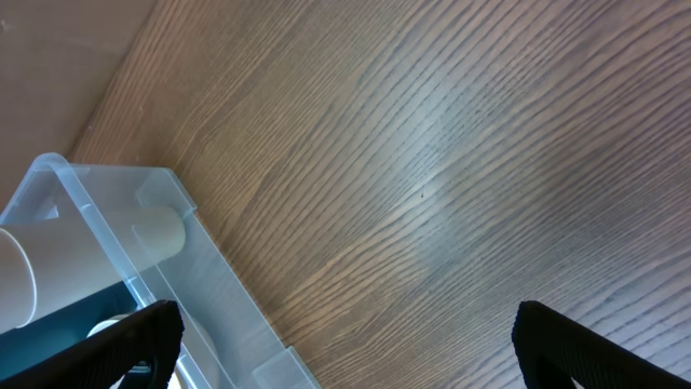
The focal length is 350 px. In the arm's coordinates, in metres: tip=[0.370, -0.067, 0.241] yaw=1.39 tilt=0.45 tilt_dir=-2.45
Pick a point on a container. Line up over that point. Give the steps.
Container: at (235, 357)
Where the gripper would land: (438, 195)
Error right in the picture ≈ -0.240 m
Error up in the picture ≈ -0.220 m
Picture right, in the arm's axes = (cos(yaw), sin(yaw)) = (cos(1.39), sin(1.39)) = (0.180, 0.984)
Picture up, in the arm's axes = (-sin(yaw), cos(yaw)) = (-0.984, 0.180)
Move = error right · picture right + error up · picture up = -0.240 · (0.180, 0.984) + (-0.220) · (-0.984, 0.180) = (0.173, -0.276) m
Target = tip + move = (0.370, -0.067) + (0.173, -0.276) = (0.543, -0.343) m
Distance to move = √(0.173² + (-0.276)²) = 0.326 m
Lined up already (within 0.02 m)? 0.326 ≥ 0.02, so no
